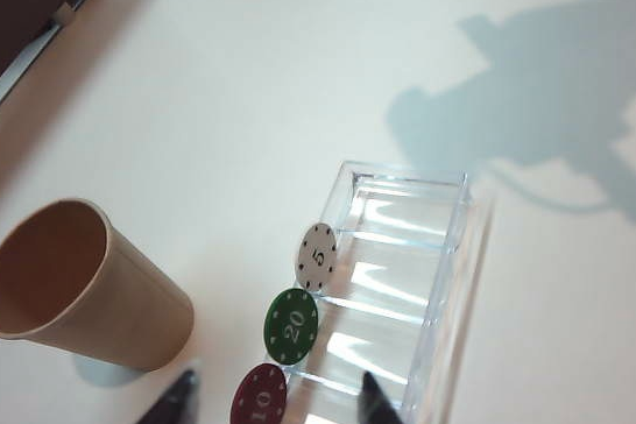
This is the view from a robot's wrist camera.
Input: The gripper should line up with the tan paper cup; which way should it move sideways?
Output: left
Input: Say the robot moves its gripper 70 mm forward in the direction it's pointing. Would the fingertips end up short of where they'd be level with the green chip? (yes/no)
Output: yes
Input: From the camera's view, to reach the green chip, which way must the tan paper cup travel horizontally?
Output: right
